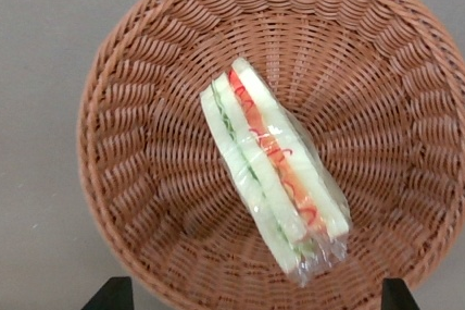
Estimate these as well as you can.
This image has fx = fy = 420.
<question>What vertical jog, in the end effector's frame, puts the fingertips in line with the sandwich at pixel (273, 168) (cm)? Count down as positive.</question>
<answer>-2.4</answer>
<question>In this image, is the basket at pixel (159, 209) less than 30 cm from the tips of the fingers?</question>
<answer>yes</answer>
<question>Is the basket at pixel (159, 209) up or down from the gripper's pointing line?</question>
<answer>down</answer>
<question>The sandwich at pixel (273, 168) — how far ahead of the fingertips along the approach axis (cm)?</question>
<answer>10.6</answer>
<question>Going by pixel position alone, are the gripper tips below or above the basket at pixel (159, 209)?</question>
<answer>below</answer>
